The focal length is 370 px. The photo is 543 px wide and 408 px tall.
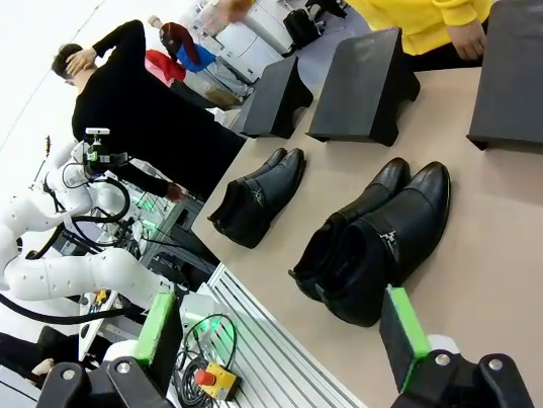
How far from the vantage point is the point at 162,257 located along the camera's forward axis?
254.0 cm

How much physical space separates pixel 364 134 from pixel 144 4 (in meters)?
4.396

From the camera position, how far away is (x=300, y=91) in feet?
3.398

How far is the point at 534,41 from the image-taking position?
37.7 cm

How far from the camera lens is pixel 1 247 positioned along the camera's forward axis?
0.790 m

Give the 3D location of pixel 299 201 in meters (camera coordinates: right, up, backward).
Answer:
(0.063, 0.004, -0.817)

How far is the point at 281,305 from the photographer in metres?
0.671

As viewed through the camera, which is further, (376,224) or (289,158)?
(289,158)

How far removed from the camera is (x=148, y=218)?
2198 millimetres

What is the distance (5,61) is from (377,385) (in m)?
4.784

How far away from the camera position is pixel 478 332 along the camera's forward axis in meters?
0.368

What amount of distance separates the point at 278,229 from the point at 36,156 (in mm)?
4174

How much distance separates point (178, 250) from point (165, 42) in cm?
300.6

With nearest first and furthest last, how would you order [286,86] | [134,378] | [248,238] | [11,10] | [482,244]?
[134,378]
[482,244]
[248,238]
[286,86]
[11,10]

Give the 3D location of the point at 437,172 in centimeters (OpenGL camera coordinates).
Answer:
(24.5, 4.6, -50.4)

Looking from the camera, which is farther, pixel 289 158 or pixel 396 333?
pixel 289 158

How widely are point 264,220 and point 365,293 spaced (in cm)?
40.9

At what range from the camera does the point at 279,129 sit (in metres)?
1.017

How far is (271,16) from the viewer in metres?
3.941

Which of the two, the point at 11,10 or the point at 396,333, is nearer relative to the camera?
the point at 396,333

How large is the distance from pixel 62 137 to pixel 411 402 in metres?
4.724

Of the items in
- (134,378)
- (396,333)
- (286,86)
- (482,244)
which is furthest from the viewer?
(286,86)

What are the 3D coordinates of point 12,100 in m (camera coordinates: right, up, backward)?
(-3.098, 1.224, -3.499)
